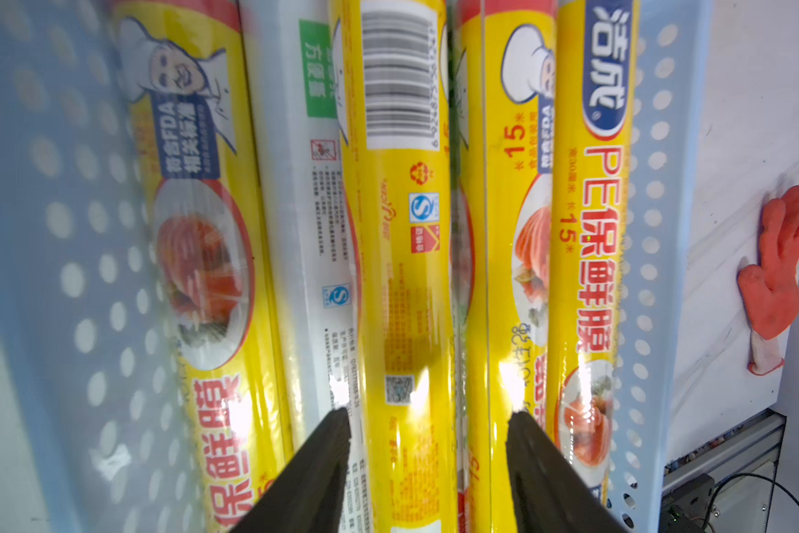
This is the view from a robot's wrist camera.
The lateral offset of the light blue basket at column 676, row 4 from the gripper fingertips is 12 cm right.
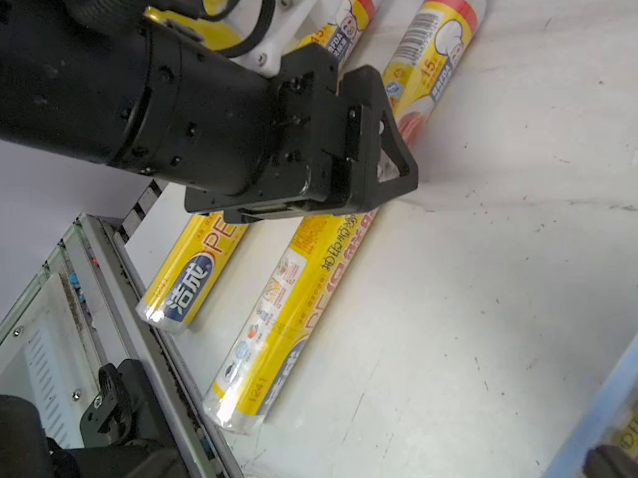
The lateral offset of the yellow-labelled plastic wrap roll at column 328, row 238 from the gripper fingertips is 4 cm left.
